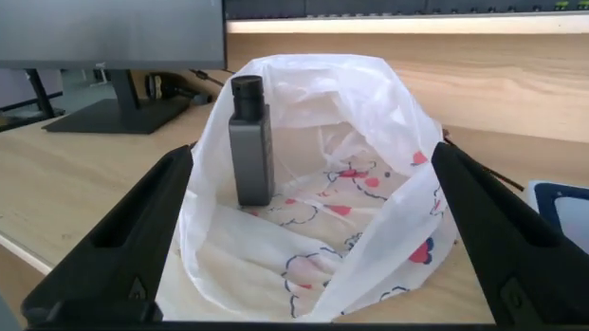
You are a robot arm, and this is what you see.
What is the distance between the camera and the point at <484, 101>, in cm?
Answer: 51.0 cm.
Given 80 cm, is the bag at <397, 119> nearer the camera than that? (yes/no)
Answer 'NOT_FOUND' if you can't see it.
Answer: Yes.
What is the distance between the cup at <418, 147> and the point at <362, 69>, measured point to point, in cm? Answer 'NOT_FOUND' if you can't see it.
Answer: NOT_FOUND
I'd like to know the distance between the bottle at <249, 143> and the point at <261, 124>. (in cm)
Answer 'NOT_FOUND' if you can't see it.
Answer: 2.3 cm.
